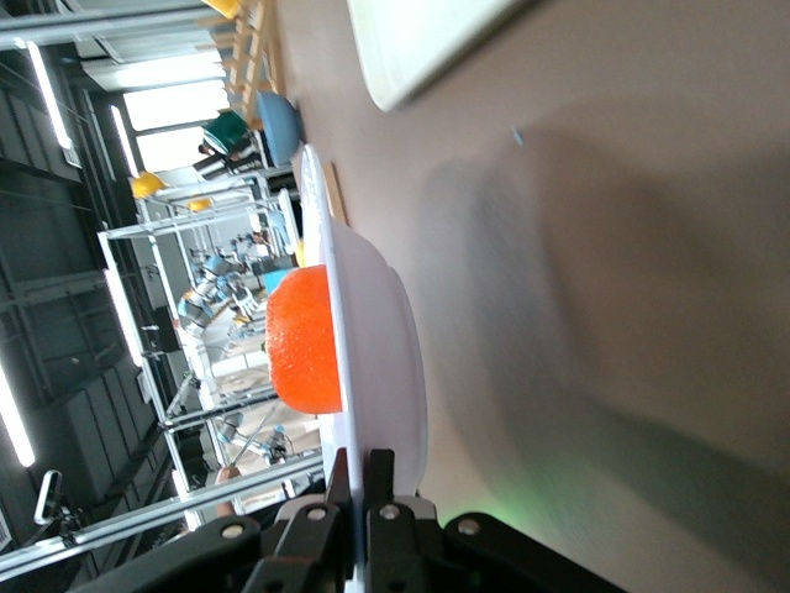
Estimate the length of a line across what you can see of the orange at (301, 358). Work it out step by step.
Actual size ≈ 6.3 cm
Endpoints: (292, 272), (308, 413)
Size in pixels = √((308 - 292)² + (413 - 272)²) = 142 px
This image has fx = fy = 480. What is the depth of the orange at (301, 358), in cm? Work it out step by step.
Distance = focal length × actual size / size in pixels = 480 × 6.3 / 142 = 21.3 cm
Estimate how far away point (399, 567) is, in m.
0.090
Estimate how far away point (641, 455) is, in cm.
17.2
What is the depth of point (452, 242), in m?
0.298
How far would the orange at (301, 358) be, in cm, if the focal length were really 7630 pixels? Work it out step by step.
Distance = focal length × actual size / size in pixels = 7630 × 6.3 / 142 = 338.5 cm
